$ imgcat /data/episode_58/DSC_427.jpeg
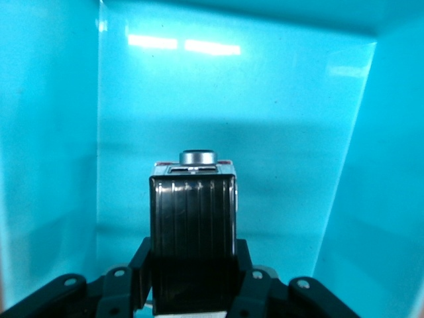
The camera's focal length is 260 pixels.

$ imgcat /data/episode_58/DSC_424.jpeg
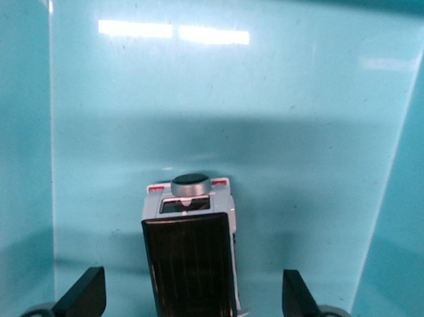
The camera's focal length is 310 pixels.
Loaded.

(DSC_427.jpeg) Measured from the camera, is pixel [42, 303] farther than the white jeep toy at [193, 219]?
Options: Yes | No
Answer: No
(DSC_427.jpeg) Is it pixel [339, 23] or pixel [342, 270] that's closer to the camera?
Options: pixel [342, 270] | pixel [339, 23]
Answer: pixel [339, 23]
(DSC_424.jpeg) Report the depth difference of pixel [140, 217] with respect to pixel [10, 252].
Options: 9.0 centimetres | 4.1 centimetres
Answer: 4.1 centimetres
